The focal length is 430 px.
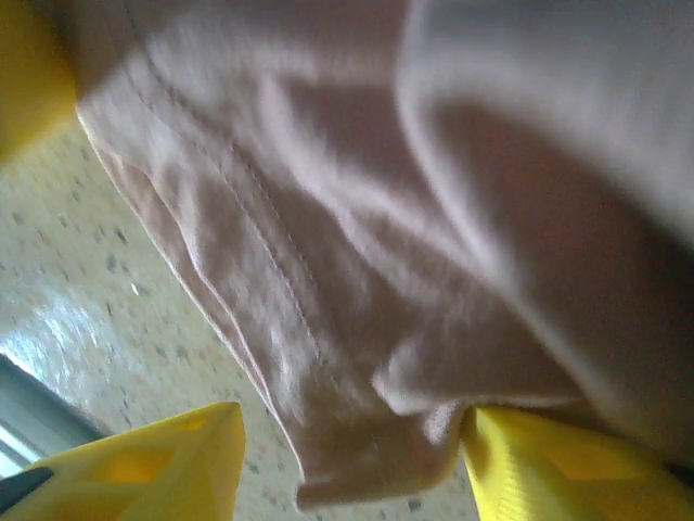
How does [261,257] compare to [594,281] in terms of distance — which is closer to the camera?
[594,281]

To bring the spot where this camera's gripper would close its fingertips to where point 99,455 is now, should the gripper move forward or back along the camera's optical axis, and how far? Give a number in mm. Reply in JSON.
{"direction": "back", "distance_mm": 25}

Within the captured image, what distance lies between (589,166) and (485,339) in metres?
0.04

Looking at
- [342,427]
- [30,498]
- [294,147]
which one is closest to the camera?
[30,498]

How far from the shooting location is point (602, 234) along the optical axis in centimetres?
6.7

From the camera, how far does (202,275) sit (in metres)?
0.10

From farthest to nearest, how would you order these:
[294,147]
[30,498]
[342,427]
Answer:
[342,427] > [294,147] > [30,498]

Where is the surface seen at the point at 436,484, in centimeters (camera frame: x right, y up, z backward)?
(2.1, -5.2, -9.9)

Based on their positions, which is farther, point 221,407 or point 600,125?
point 221,407

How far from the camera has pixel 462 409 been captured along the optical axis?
0.294 feet

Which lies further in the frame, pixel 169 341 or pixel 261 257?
pixel 169 341

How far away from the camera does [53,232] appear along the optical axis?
0.369ft

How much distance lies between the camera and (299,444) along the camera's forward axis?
0.11 m

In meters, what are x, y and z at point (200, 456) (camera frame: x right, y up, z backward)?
(-0.024, -0.031, -0.067)

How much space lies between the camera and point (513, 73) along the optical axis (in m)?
0.06

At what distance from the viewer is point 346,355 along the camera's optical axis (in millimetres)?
95

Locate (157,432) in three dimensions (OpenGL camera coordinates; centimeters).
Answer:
(-3.4, -3.0, -7.5)

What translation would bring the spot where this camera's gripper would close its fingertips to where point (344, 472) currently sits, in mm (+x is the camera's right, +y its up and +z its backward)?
(-2, -16, -9)

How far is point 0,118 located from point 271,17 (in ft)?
0.16

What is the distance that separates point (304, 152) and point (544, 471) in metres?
0.07

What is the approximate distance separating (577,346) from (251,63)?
3.06 inches

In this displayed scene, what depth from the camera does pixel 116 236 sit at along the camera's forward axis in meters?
0.10

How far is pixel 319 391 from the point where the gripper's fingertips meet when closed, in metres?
0.01

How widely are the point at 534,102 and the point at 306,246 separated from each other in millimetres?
48

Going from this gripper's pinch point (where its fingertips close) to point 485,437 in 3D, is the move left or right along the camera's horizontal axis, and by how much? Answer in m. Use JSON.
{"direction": "right", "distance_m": 0.024}

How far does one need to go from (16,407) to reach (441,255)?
0.17 meters

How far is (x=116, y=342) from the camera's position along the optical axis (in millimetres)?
122
